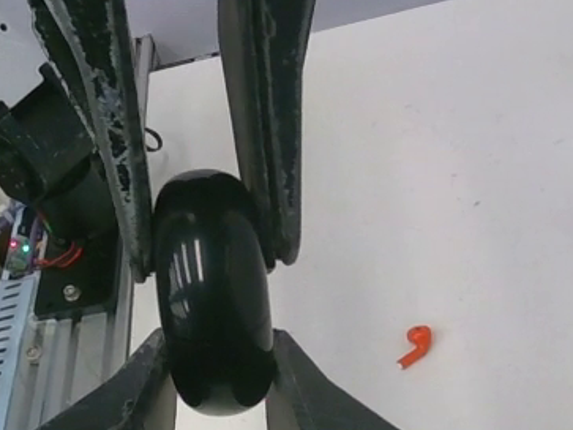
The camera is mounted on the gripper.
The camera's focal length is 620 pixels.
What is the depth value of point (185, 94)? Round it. Depth: 65 cm.
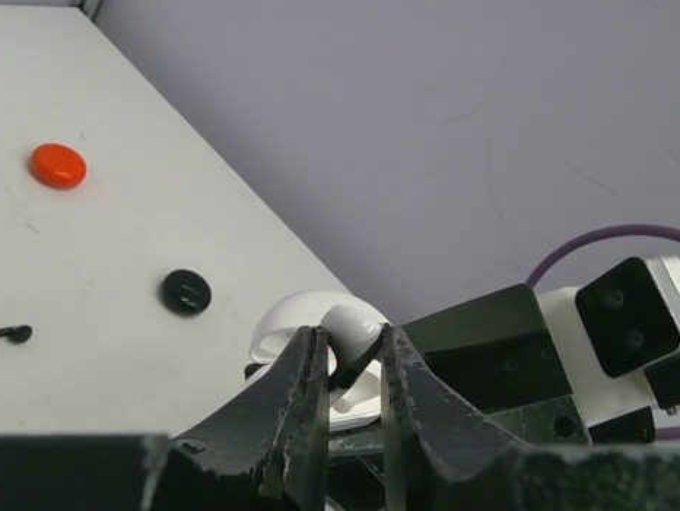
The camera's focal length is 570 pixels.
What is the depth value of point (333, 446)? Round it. Depth: 18 cm.
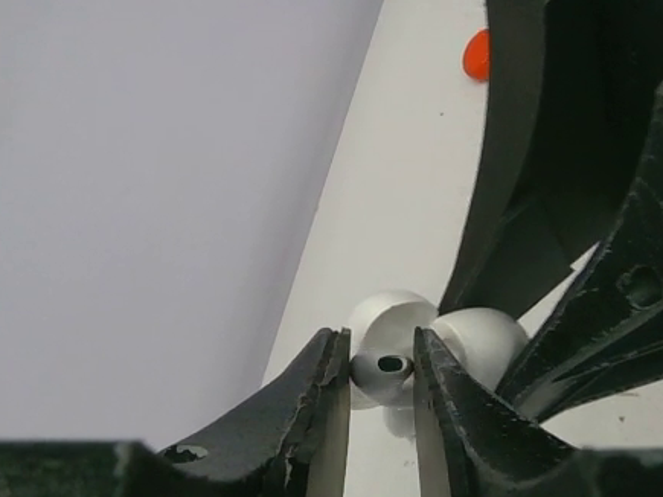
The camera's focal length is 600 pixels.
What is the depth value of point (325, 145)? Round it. Depth: 79 cm.
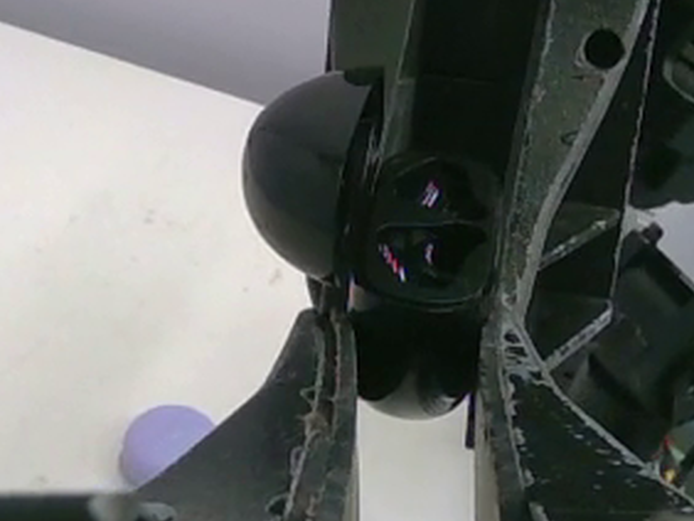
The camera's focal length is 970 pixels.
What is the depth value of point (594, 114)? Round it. Depth: 18 cm.
